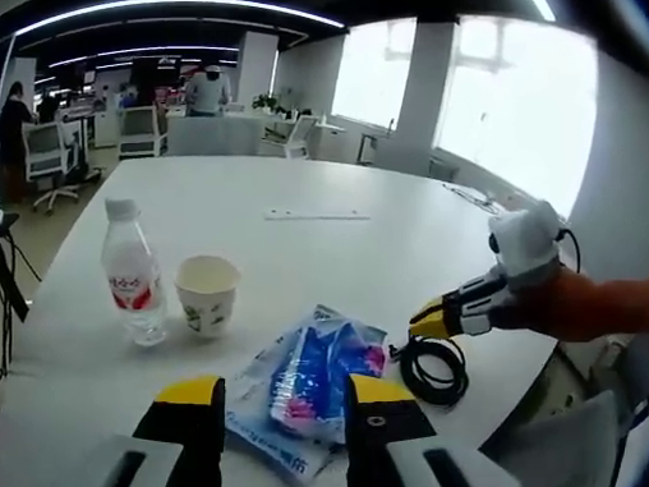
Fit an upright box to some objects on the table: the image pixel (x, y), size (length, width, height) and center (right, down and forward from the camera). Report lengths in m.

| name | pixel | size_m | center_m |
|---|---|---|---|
| blue plastic packet | [308, 387] | [0.161, 0.103, 0.042] | [0.010, 0.134, 0.262] |
| white paper cup | [206, 285] | [0.068, 0.060, 0.079] | [-0.132, 0.066, 0.279] |

